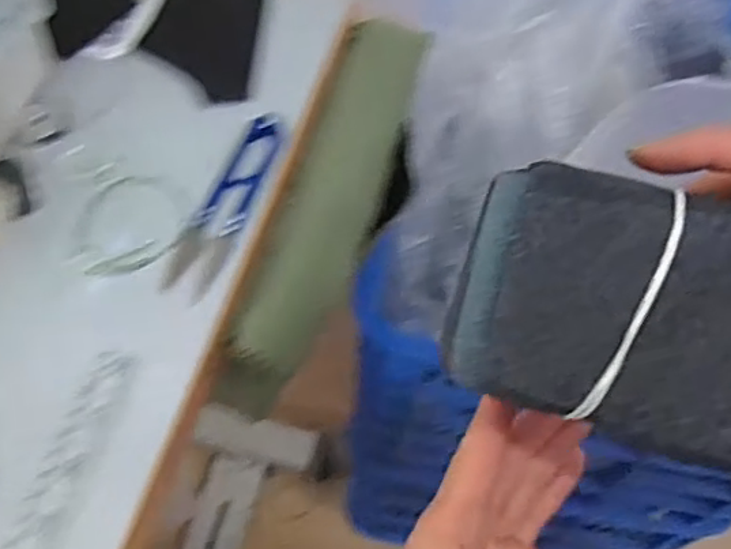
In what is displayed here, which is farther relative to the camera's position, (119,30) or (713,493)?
(713,493)

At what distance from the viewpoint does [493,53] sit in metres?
0.57

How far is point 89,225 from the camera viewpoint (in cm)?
41.0

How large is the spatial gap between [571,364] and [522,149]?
0.38 metres

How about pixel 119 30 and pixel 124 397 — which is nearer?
pixel 124 397

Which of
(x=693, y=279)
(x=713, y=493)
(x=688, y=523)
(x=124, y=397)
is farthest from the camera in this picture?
(x=688, y=523)

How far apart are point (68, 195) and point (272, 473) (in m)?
0.74

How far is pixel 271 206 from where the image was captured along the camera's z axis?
1.405 ft

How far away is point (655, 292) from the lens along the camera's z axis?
0.713 ft

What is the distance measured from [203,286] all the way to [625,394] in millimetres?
235

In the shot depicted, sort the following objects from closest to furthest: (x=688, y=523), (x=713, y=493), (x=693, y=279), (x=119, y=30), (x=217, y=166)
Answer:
(x=693, y=279) < (x=217, y=166) < (x=119, y=30) < (x=713, y=493) < (x=688, y=523)

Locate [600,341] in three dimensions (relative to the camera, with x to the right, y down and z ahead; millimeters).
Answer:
(67, 19, 222)

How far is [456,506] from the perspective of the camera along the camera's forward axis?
0.27m

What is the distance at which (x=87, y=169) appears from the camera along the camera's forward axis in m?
0.43

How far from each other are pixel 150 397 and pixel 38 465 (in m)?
0.06

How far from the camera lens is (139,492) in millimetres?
345

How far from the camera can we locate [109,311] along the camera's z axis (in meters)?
0.39

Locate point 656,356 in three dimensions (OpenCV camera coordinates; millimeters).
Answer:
(83, 23, 221)

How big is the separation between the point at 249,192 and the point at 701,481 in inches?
20.15

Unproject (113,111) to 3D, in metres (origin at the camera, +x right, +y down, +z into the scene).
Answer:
(-0.144, -0.094, 0.447)

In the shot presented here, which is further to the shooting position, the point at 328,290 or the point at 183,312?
the point at 328,290

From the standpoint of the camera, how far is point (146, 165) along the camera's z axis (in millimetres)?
432

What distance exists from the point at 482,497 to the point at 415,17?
0.53m
